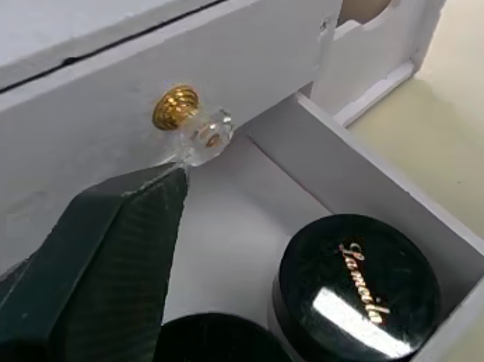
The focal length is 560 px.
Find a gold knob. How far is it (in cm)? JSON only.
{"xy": [183, 113], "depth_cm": 14.7}
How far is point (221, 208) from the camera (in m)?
0.22
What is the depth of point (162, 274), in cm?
8.7
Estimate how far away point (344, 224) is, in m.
0.19
